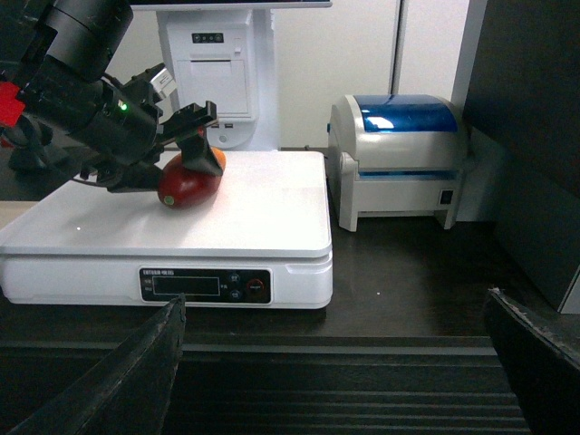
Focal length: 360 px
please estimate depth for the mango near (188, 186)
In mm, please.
Approximately 360 mm.

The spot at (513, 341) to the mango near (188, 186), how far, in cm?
Just about 32.3 cm.

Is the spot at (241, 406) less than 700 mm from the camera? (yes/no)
Yes

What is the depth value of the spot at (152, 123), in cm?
31.9 cm.

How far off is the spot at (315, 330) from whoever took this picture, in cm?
Close to 37.9 cm.

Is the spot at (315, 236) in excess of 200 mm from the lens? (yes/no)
Yes

